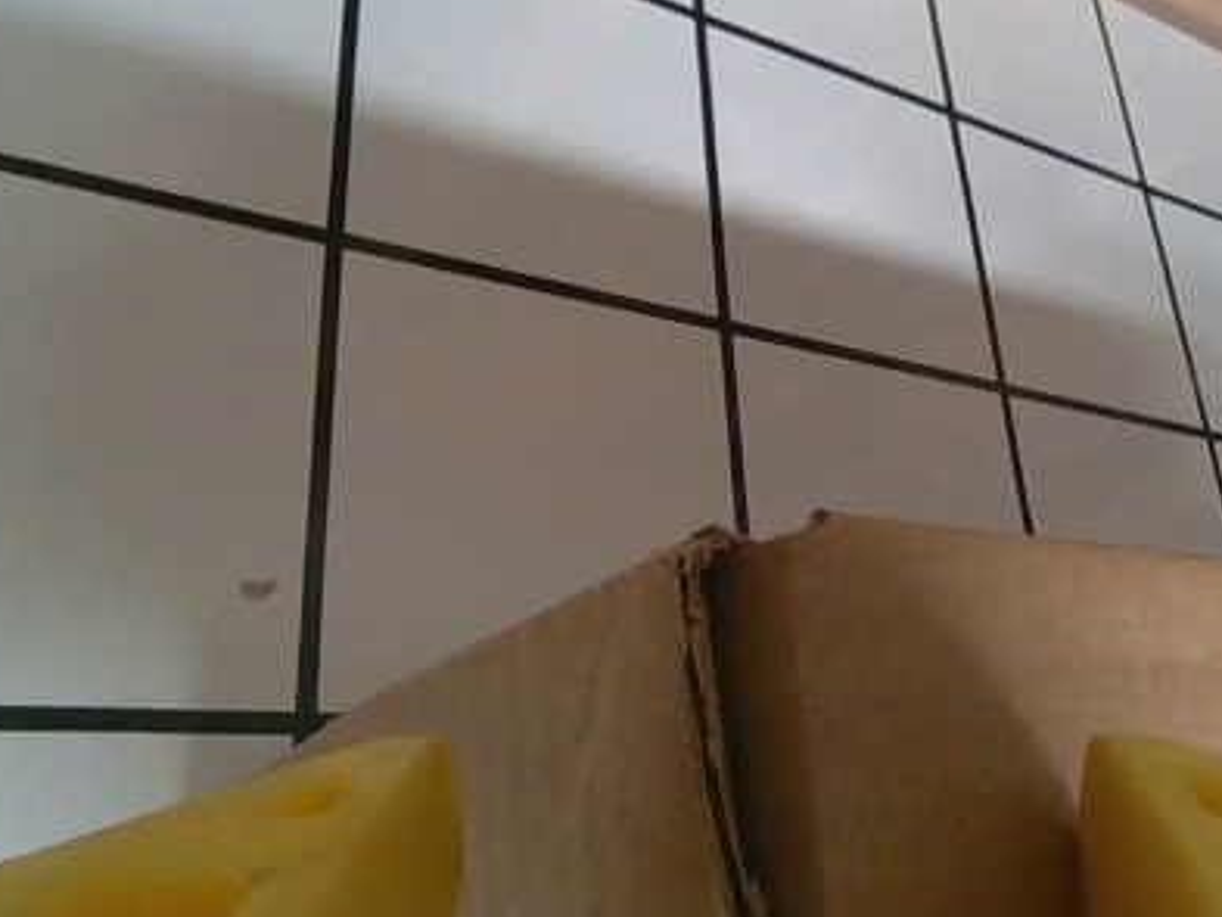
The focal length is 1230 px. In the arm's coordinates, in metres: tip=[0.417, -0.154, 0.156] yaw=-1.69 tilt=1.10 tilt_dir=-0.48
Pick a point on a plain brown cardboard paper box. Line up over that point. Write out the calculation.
Plain brown cardboard paper box: at (897, 688)
Spot straight below the gripper: (761, 799)
Offset right in the picture ≈ 0.005 m
Offset up in the picture ≈ 0.007 m
Picture right, in the arm's axes = (cos(yaw), sin(yaw)) = (cos(-1.69), sin(-1.69)) = (-0.119, -0.993)
Picture up, in the arm's axes = (-sin(yaw), cos(yaw)) = (0.993, -0.119)
Move = offset right × picture right + offset up × picture up = 0.005 × (-0.119, -0.993) + 0.007 × (0.993, -0.119) = (0.006, -0.006) m
New position = tip + move = (0.417, -0.154) + (0.006, -0.006) = (0.423, -0.160) m
Length of the move = √(0.006² + (-0.006)²) = 0.008 m
Lined up to begin with (within 0.02 m)? 0.008 < 0.02, so yes
